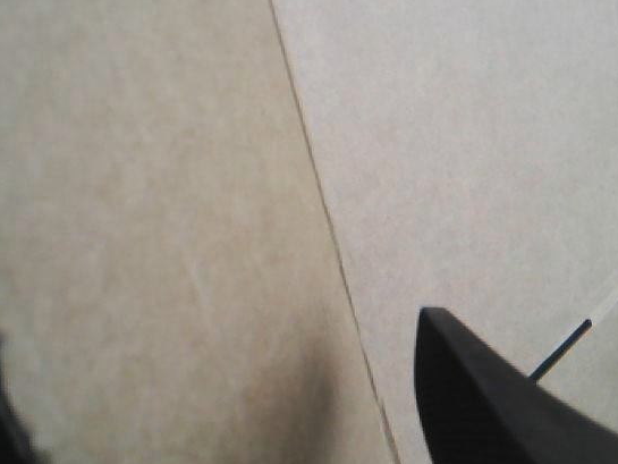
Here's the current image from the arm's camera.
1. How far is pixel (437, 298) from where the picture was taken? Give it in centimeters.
Approximately 19.3 centimeters.
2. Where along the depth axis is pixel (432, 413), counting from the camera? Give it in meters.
Approximately 0.109 meters.
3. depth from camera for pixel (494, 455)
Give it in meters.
Approximately 0.080 meters.
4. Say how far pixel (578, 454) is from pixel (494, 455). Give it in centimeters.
Approximately 1.3 centimeters.
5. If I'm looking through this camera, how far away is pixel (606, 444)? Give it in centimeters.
Approximately 7.2 centimeters.
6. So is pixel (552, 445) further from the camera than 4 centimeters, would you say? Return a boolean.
True
